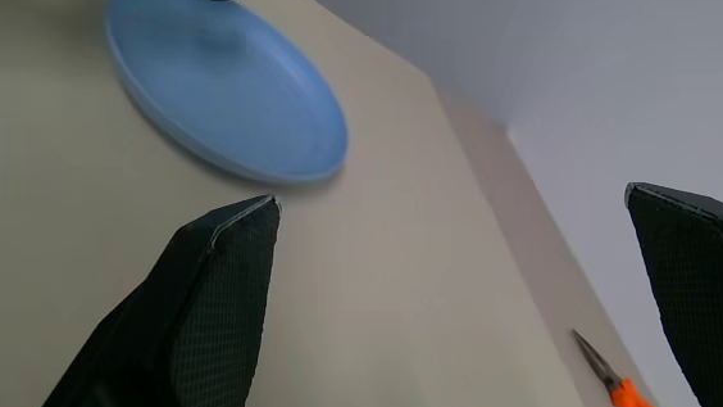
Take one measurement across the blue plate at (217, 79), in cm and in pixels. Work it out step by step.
Physical size ≈ 18.6 cm
Edges: (109, 7), (342, 162)
Size in the image = √((342 - 109)² + (162 - 7)²) = 280 px
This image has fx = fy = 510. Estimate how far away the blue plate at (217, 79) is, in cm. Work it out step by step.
Distance from the camera = focal length · physical size / size in the image = 510 · 18.6 / 280 = 33.9 cm
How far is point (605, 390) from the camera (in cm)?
49.6
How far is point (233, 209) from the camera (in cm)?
8.6
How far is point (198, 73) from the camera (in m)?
0.35
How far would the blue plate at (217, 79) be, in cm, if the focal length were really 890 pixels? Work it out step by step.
Distance from the camera = focal length · physical size / size in the image = 890 · 18.6 / 280 = 59.1 cm
